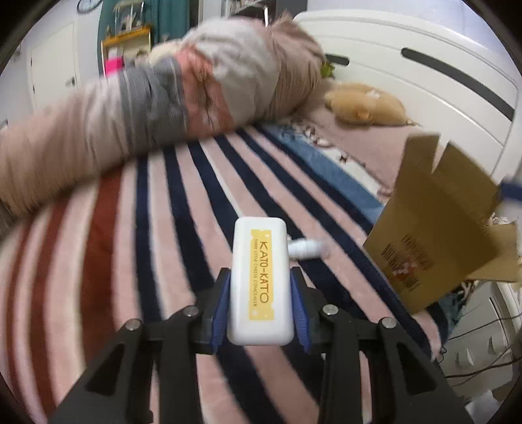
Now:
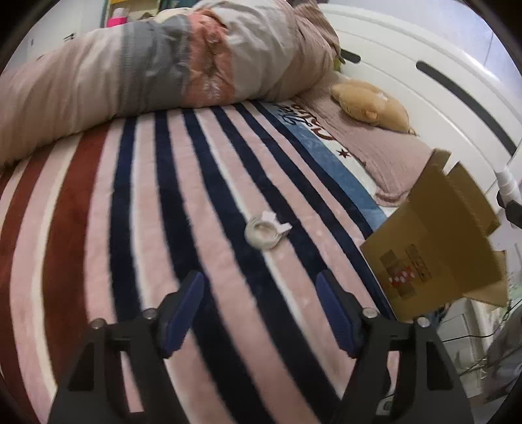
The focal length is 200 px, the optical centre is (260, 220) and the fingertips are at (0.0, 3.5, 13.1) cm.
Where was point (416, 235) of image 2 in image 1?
[408, 225]
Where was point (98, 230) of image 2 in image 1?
[123, 255]
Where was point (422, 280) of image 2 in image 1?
[424, 269]
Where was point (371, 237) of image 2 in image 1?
[370, 235]
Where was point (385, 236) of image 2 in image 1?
[381, 231]
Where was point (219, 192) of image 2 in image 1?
[225, 214]
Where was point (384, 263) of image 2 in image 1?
[386, 258]
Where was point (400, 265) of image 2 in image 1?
[401, 257]
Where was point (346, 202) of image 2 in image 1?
[347, 205]
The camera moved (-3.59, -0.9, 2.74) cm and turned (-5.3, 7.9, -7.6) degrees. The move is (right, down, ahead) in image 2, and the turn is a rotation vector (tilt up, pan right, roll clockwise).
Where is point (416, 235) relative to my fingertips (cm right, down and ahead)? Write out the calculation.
Match in image 1: (408, 225)
Lens distortion: too large to triangulate
Estimated depth: about 17.8 cm
Right of the camera: about 17.9 cm
Down from the camera: about 1.7 cm
Offset = (right, down, depth) - fingertips = (17.9, 1.7, 17.8) - (0.0, 3.5, 13.1) = (17.9, -1.8, 4.7) cm
Would the fingertips close on that exact spot? no
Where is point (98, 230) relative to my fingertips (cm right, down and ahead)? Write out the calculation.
Match in image 1: (123, 255)
Lens distortion: too large to triangulate
Estimated depth: about 18.3 cm
Right of the camera: about -19.6 cm
Down from the camera: about 1.2 cm
Offset = (right, down, depth) - fingertips = (-19.6, 1.2, 18.3) - (0.0, 3.5, 13.1) = (-19.6, -2.3, 5.2) cm
Would the fingertips close on that exact spot? no
